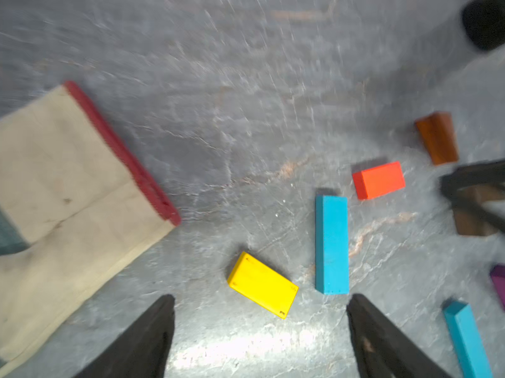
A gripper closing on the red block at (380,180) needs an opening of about 3 centimeters.
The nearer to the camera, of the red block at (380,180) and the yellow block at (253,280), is the yellow block.
